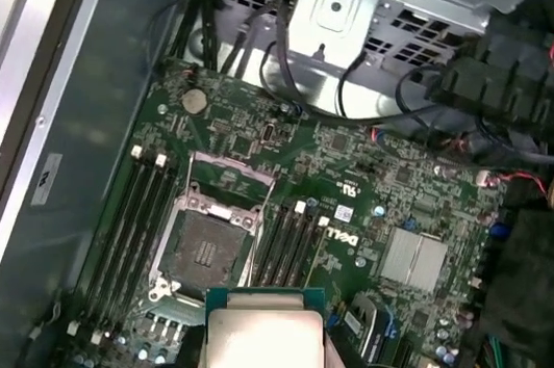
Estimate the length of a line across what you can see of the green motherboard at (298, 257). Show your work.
Physical size ~ 29.9 cm
Endpoints: (110, 195), (458, 310)
Apparent size = sqrt((458 - 110)**2 + (310 - 195)**2) = 367 px
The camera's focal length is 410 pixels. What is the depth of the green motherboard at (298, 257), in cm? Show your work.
Depth = focal length * physical size / apparent size = 410 * 29.9 / 367 = 33.4 cm
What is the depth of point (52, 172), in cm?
23.3
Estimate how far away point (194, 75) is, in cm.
33.6
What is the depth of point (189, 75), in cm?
33.5
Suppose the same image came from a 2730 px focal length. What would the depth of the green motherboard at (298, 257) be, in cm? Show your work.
Depth = focal length * physical size / apparent size = 2730 * 29.9 / 367 = 222.4 cm
